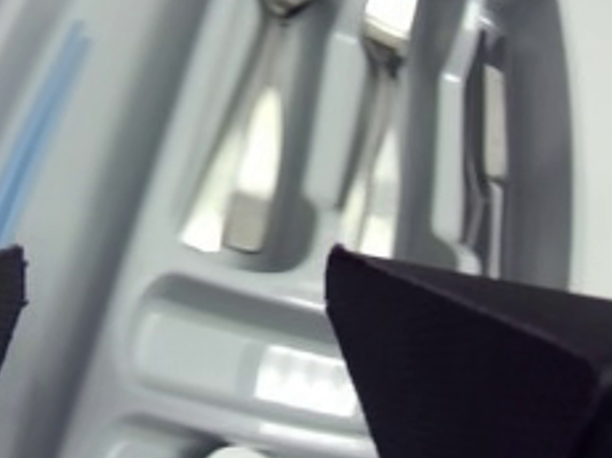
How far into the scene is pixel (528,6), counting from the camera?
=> About 13.6 inches.
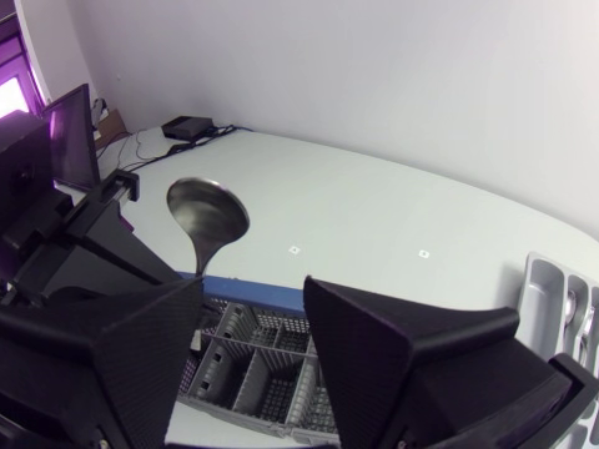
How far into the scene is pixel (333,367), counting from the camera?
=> About 3.1 inches.
